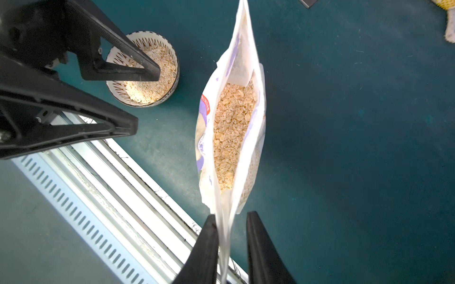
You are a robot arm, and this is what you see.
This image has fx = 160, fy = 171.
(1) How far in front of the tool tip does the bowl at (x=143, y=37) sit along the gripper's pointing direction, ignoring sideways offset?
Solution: 23.3 centimetres.
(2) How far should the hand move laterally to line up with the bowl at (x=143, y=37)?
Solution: 13.9 centimetres to the left.
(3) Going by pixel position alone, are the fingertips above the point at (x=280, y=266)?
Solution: Yes.
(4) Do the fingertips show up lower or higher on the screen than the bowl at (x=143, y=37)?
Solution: Lower.
